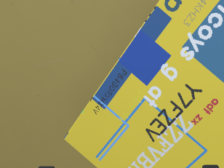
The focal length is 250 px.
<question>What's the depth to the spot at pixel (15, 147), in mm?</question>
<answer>292 mm</answer>
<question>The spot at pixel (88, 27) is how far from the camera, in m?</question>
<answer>0.217 m</answer>
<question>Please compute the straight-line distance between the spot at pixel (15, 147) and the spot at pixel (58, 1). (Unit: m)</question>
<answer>0.166 m</answer>
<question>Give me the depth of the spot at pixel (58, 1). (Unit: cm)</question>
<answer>22.3 cm</answer>
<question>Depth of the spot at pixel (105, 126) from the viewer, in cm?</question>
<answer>19.8 cm</answer>
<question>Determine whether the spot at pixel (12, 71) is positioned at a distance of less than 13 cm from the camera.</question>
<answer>No</answer>
